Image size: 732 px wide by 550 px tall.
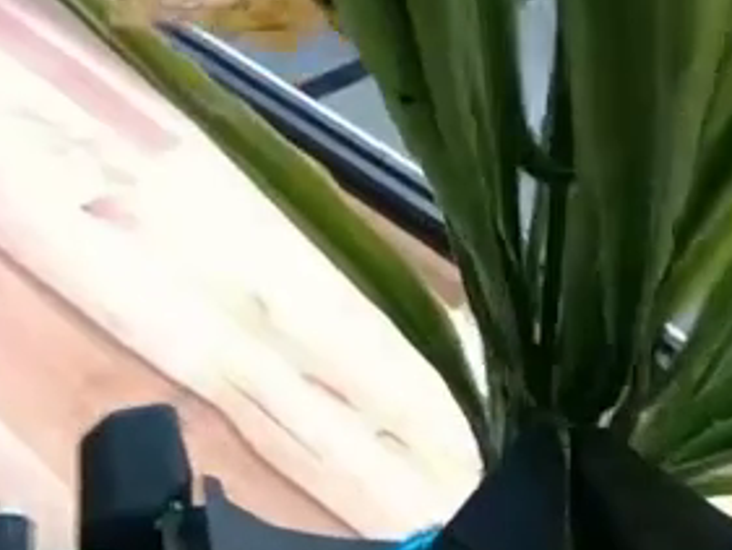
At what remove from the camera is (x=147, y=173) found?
0.43 meters

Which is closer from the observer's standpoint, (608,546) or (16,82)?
(608,546)

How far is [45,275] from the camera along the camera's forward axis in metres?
0.39

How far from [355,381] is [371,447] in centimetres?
3.2

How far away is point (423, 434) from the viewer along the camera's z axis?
0.33 meters

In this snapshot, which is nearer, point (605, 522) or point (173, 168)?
point (605, 522)

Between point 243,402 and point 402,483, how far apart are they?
0.07 meters

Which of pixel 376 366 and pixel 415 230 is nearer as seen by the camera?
pixel 376 366

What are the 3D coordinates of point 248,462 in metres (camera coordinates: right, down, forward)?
(-0.042, 0.070, 0.320)

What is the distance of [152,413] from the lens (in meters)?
0.24

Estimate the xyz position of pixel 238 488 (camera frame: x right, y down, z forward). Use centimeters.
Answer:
(-4.5, 7.7, 31.2)

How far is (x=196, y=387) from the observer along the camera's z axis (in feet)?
1.13

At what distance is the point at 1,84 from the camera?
0.48m

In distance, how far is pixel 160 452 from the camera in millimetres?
235

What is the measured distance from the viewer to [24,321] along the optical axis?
0.37 meters

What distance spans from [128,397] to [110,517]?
0.397 feet

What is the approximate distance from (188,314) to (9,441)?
84 millimetres

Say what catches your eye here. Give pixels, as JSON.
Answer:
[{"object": "green stems", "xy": [582, 175]}]
